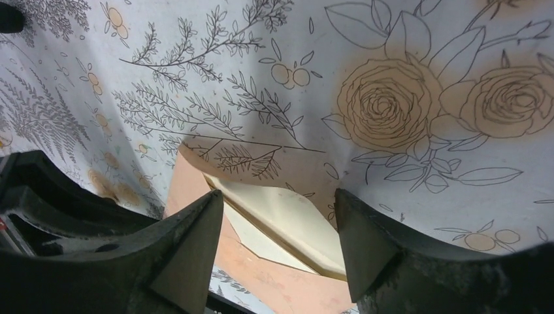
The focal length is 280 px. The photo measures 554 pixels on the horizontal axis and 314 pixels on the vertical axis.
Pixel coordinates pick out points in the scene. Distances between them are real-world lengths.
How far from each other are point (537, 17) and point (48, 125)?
35.8 cm

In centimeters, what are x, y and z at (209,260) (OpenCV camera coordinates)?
(-3.1, 4.4, 12.3)

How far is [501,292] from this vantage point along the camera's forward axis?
4.2 centimetres

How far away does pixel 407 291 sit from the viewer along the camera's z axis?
0.212 feet

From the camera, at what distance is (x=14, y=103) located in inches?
11.05

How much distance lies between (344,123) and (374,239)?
0.06 meters

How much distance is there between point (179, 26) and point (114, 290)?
0.13m

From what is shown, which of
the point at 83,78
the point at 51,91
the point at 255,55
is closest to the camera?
the point at 255,55

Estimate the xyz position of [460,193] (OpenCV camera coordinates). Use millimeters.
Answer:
(78, 14, 120)

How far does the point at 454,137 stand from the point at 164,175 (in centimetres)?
19.7

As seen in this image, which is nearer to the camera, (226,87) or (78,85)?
(226,87)

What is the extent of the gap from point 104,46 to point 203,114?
0.257ft

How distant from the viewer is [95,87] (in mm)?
203

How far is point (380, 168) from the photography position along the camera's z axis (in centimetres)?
13.2

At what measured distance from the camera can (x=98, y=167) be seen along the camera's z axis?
0.27 m

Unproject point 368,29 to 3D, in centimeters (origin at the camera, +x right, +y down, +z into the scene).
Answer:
(3.3, -4.8, 10.3)

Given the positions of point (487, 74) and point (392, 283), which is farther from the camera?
point (487, 74)

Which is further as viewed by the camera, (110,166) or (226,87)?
(110,166)

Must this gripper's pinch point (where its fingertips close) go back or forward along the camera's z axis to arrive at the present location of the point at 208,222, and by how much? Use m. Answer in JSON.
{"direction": "back", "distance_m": 0.028}

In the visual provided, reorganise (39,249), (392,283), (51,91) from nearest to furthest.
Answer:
(392,283)
(39,249)
(51,91)

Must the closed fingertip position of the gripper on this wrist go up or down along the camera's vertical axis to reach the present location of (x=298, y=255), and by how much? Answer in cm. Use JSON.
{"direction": "down", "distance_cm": 4.6}

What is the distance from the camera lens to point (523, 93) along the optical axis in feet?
0.30

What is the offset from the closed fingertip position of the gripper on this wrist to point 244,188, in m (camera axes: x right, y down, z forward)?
(-0.022, 0.000, 0.035)

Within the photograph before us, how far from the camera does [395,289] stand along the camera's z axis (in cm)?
7.2

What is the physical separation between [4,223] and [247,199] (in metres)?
0.14

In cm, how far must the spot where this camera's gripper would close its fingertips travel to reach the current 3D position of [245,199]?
4.6

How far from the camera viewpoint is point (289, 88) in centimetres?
13.2
